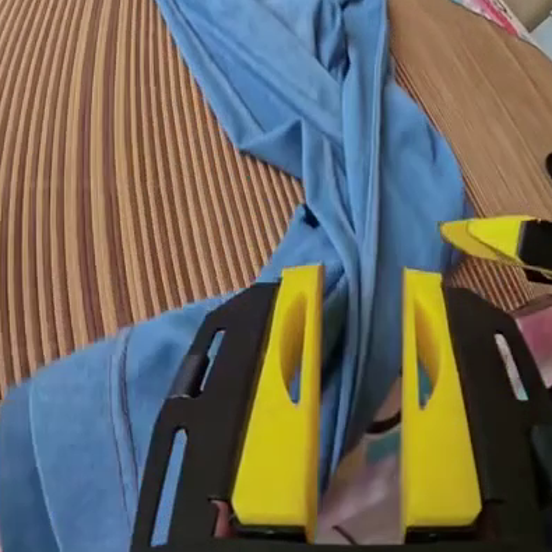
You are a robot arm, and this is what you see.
* **front-most of the blue jeans at (308,70), pixel (266,218):** pixel (266,218)
* **front-most of pixel (211,248), pixel (426,534):** pixel (426,534)
* **front-most of pixel (46,178), pixel (129,125):** pixel (46,178)
* **front-most of pixel (285,172), pixel (438,115):** pixel (285,172)
* **line length the blue jeans at (308,70) to pixel (438,115) (inches):** 11
* **direct distance pixel (129,125)–pixel (426,534) (inches):** 14
* **point-to-point distance pixel (211,248)–pixel (46,178) (inches):** 6
